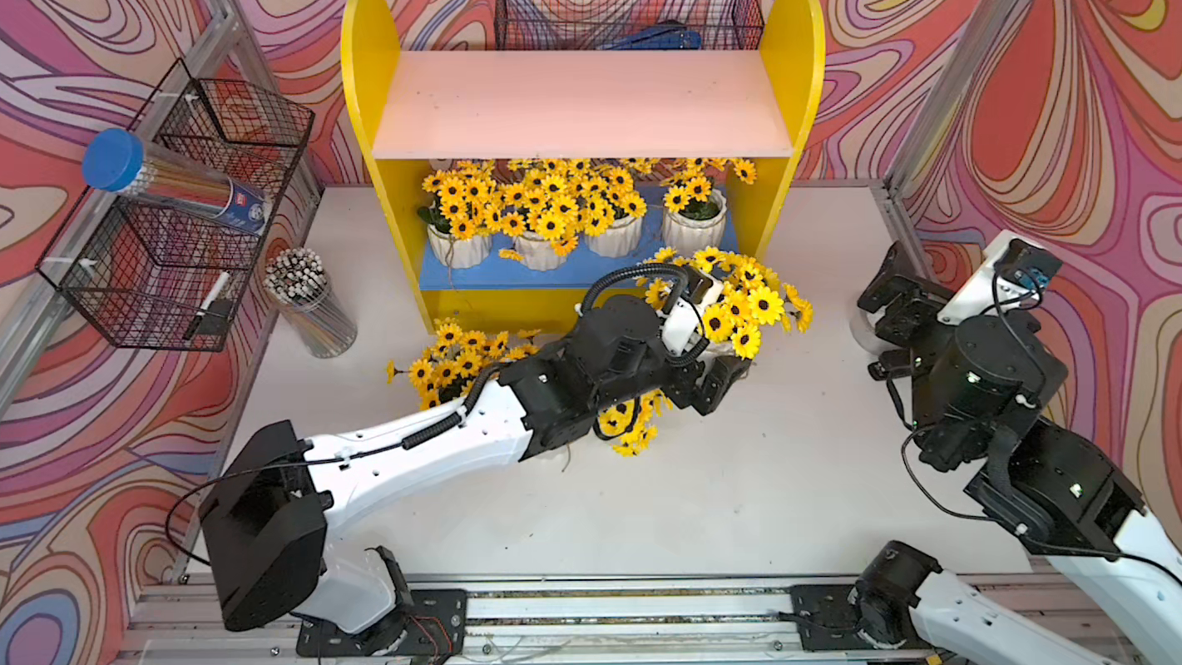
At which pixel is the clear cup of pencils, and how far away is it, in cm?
(298, 281), 84.9 cm
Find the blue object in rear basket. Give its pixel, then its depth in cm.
(670, 36), 90.4 cm
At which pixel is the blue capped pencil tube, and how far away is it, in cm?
(116, 160), 63.4 cm
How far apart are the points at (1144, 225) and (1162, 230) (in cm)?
1.8
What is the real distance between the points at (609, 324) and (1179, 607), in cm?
43.4
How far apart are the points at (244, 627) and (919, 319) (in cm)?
58.6
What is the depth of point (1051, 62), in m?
0.854
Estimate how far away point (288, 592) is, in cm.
42.9
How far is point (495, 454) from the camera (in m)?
0.515
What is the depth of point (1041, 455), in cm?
44.8
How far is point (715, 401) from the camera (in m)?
0.652
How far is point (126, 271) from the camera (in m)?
0.710
